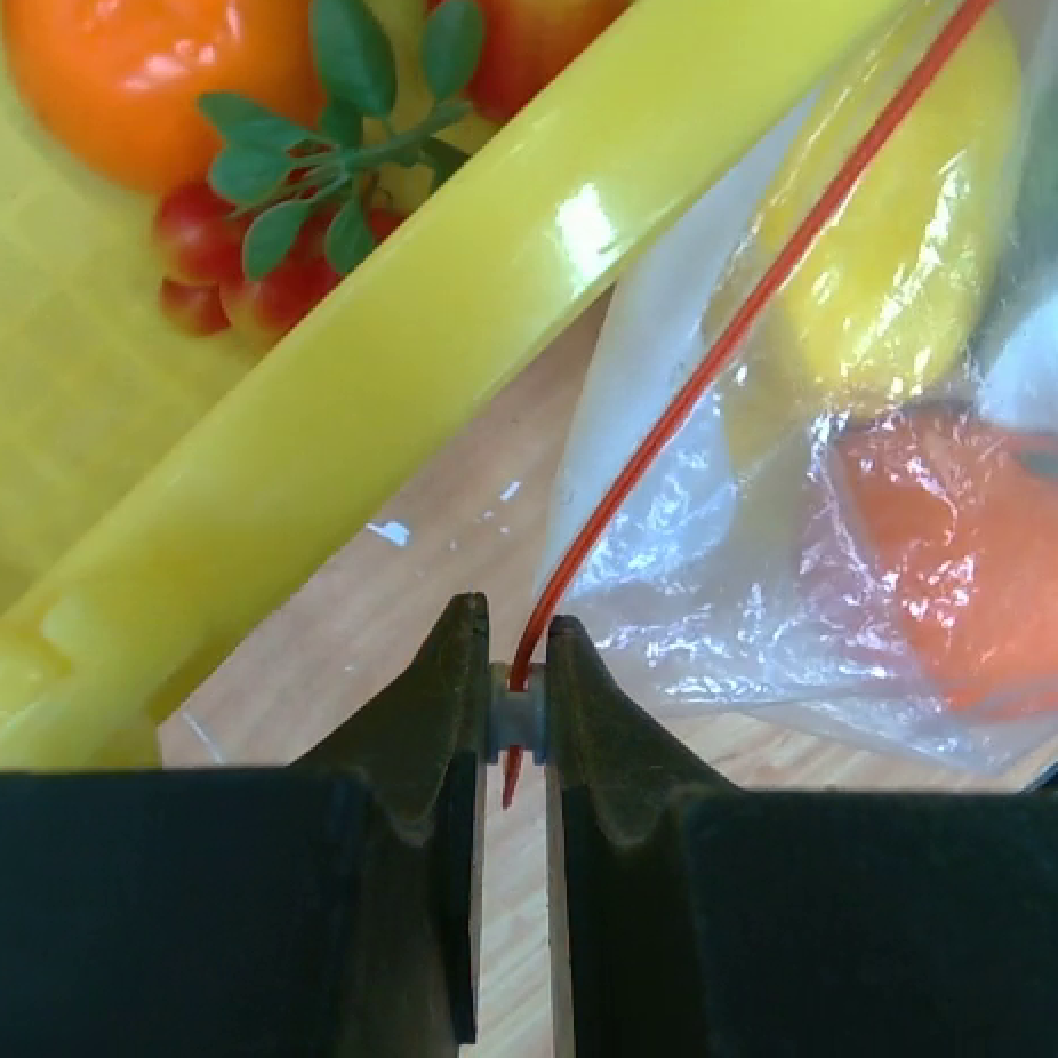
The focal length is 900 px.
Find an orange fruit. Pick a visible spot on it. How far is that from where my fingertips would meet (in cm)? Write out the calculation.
Where the fingertips would meet: at (519, 629), depth ≈ 14.9 cm
Orange fruit: at (115, 46), depth ≈ 21.7 cm
Ahead = object depth − fingertip depth = 21.7 − 14.9 = 6.8 cm
Right of the fingertips ≈ -10.0 cm
Down from the fingertips ≈ -13.4 cm
Straight-line distance = √(ahead² + right² + down²) = √(6.8² + (-10.0)² + (-13.4)²) = 18.0 cm
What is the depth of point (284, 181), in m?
0.219
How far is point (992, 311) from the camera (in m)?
0.185
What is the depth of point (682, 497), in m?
0.184
